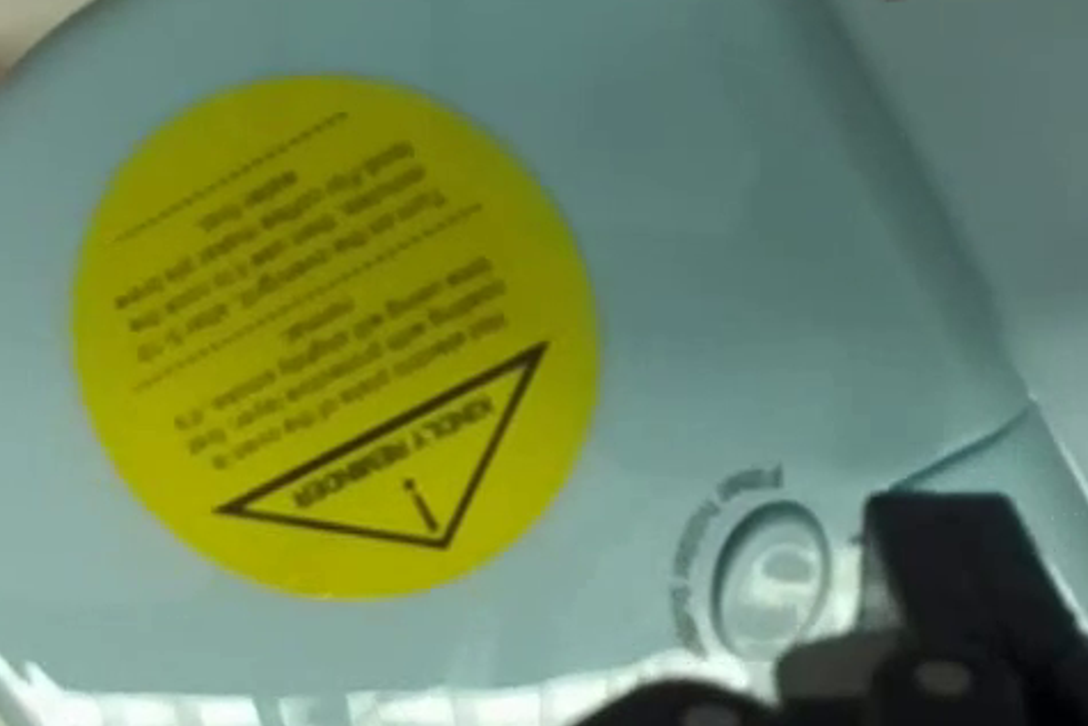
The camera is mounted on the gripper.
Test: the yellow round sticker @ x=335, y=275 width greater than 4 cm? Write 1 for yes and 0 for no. 1
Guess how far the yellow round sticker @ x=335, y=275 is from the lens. 20.0 cm
